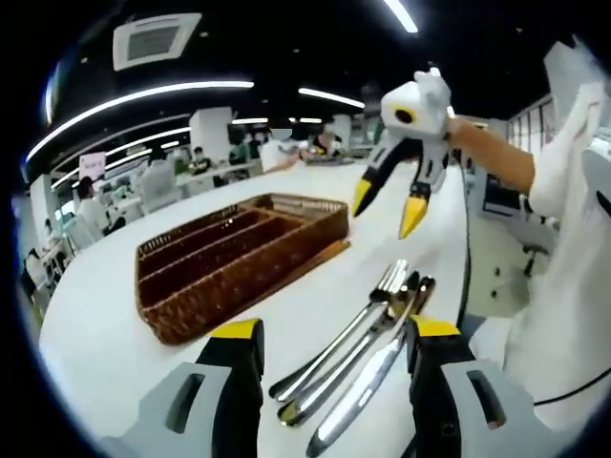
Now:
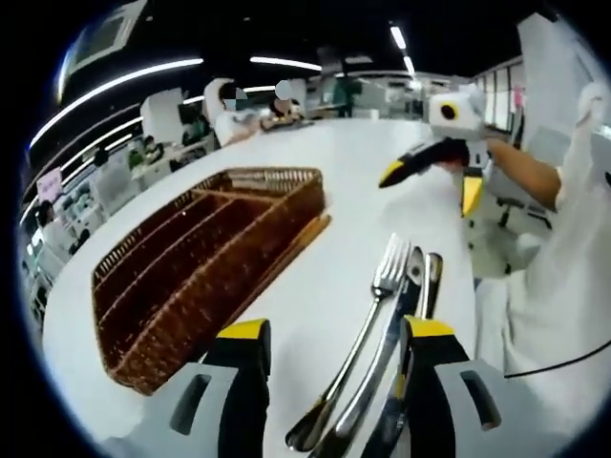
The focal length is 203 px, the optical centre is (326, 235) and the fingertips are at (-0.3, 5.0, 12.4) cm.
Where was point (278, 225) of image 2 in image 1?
[306, 240]
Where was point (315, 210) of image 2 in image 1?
[339, 235]
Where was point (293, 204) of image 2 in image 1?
[321, 227]
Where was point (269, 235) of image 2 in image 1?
[298, 246]
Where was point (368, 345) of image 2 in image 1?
[350, 340]
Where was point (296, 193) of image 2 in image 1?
[324, 218]
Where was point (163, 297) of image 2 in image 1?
[205, 272]
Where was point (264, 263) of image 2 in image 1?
[291, 266]
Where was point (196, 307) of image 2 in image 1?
[232, 285]
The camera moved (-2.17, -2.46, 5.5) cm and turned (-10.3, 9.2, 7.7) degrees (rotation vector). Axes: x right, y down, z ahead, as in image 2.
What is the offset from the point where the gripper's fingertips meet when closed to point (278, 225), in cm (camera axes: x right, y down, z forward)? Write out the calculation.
Same point in image 1: (306, 240)
Lens distortion: small
With the camera's turn undone = (306, 240) rotated by (10.3, -9.2, -7.7) degrees = (270, 208)
Parallax in y = 208 - 225 = -17 px
Pixels from centre = 208 - 235 = -27 px
Depth = (focal length * move down - pixels from centre * move ahead) / parallax = (203 * (-2.46) - (-27) * 5.5) / (-17) = (-499.38 - (-148.5)) / (-17) = -350.88 / (-17) = 20.6 cm
Right of the camera = (x - centre x) * depth / focal length = (278 - 326) * 20.6 / 203 = -4.9 cm
Down from the camera = (y - centre y) * depth / focal length = (225 - 235) * 20.6 / 203 = -1.0 cm
From the fingertips = (right, down, depth) - fingertips = (-4.9, -1.0, 20.6) - (-0.3, 5.0, 12.4) = (-4.6, -6.0, 8.2) cm
Between the fingers? no
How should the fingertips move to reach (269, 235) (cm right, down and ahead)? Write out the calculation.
Same point in image 1: (298, 246)
Lens distortion: small
With the camera's turn undone = (298, 246) rotated by (10.3, -9.2, -7.7) degrees = (263, 215)
Parallax in y = 215 - 235 = -20 px
Pixels from centre = 215 - 235 = -20 px
Depth = (focal length * move down - pixels from centre * move ahead) / parallax = (203 * (-2.46) - (-20) * 5.5) / (-20) = (-499.38 - (-110)) / (-20) = -389.38 / (-20) = 19.5 cm
Right of the camera = (x - centre x) * depth / focal length = (269 - 326) * 19.5 / 203 = -5.5 cm
Down from the camera = (y - centre y) * depth / focal length = (235 - 235) * 19.5 / 203 = 0.0 cm
From the fingertips = (right, down, depth) - fingertips = (-5.5, 0.0, 19.5) - (-0.3, 5.0, 12.4) = (-5.2, -5.0, 7.1) cm
Between the fingers? no
